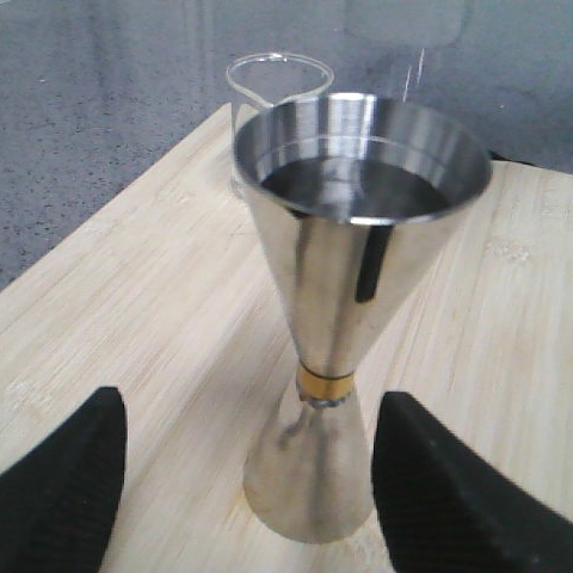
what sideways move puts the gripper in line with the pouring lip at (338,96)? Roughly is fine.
2 cm to the right
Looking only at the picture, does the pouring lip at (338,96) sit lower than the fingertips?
No
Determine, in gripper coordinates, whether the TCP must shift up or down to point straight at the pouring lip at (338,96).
Up
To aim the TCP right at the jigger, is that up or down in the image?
Up
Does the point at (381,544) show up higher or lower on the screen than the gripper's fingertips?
Lower
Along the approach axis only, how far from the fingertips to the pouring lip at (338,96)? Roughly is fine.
4 cm
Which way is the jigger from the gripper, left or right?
Right
